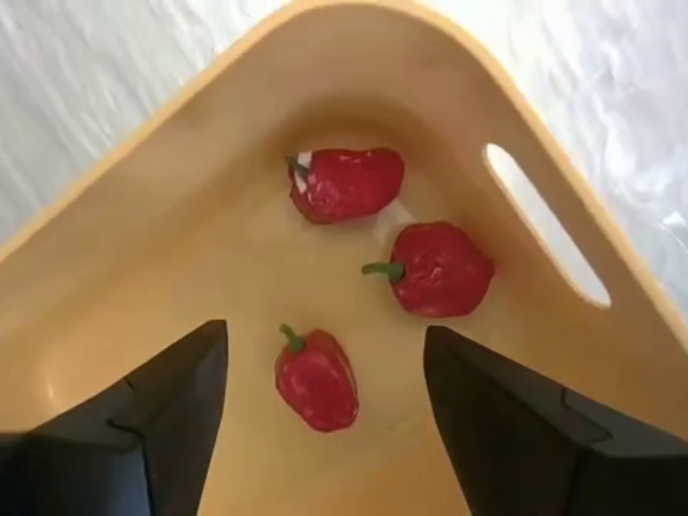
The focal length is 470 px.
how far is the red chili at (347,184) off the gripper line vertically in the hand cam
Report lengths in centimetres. 3 cm up.
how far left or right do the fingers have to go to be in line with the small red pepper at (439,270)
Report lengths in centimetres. 4 cm right.
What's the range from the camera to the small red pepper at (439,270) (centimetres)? 16 cm.
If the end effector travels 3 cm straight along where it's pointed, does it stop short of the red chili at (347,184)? Yep.
